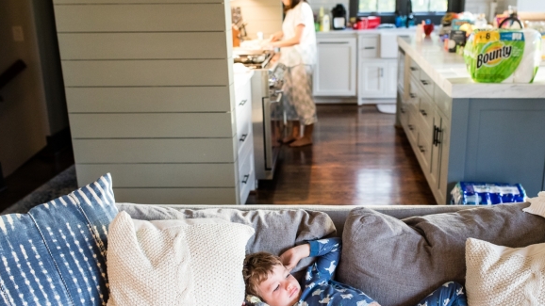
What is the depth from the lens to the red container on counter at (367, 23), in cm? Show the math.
Edges: (354, 23), (380, 22)
Real size across the line of sight ~ 31.0 cm
Size in pixels = sqrt((380 - 354)**2 + (23 - 22)**2) = 26 px
Focal length ~ 610 px
Depth = focal length * real size / size in pixels = 610 * 31.0 / 26 = 727.3 cm
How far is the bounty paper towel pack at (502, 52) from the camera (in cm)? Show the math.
Edges: (463, 55), (541, 55)
Real size across the line of sight ~ 39.9 cm
Size in pixels = 541 - 463 = 78 px
Depth = focal length * real size / size in pixels = 610 * 39.9 / 78 = 312.0 cm
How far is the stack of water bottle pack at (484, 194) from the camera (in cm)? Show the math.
Edges: (451, 192), (526, 195)
Real size across the line of sight ~ 39.5 cm
Size in pixels = sqrt((526 - 451)**2 + (195 - 192)**2) = 75 px
Depth = focal length * real size / size in pixels = 610 * 39.5 / 75 = 321.3 cm
